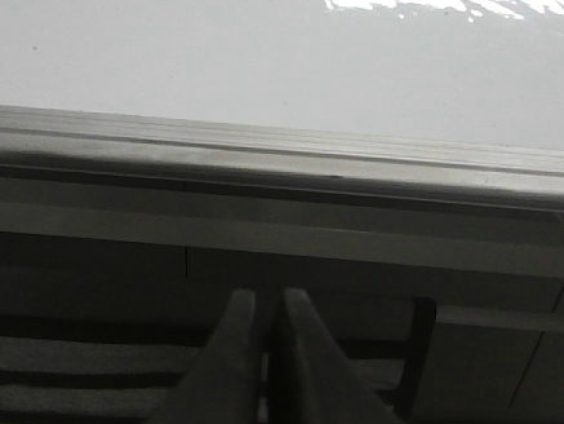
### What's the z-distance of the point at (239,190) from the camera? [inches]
Approximately 8.8 in.

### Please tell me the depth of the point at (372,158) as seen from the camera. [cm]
Approximately 22.8 cm.

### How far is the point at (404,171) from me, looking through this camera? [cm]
Estimated at 22.7 cm.

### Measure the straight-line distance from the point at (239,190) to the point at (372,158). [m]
About 0.049 m apart.

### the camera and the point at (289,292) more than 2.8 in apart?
Yep

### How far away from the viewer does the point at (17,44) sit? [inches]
Its depth is about 9.2 in.

